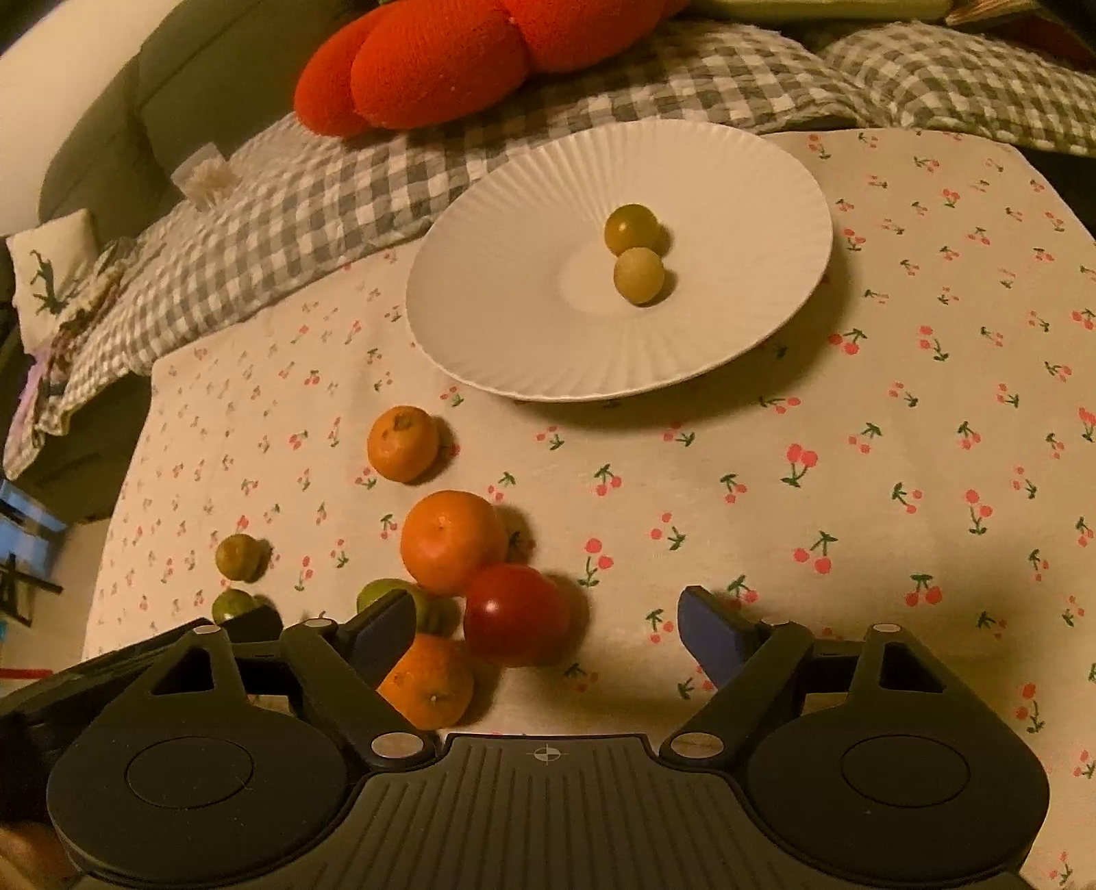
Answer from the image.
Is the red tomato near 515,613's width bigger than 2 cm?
yes
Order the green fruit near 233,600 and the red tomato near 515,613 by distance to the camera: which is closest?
the red tomato
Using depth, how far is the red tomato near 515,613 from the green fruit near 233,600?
16.2 cm
